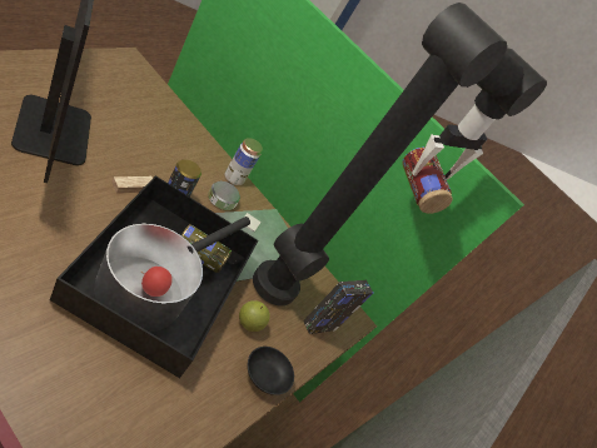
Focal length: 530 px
3D dist the block seen at column 130, row 183 to the jar seen at column 427, row 183 (m): 0.73
line length the bowl seen at column 270, row 371 to the monitor seen at column 78, row 119 (m): 0.83
the monitor seen at column 78, row 119 vs the bowl seen at column 270, row 371 closest: bowl
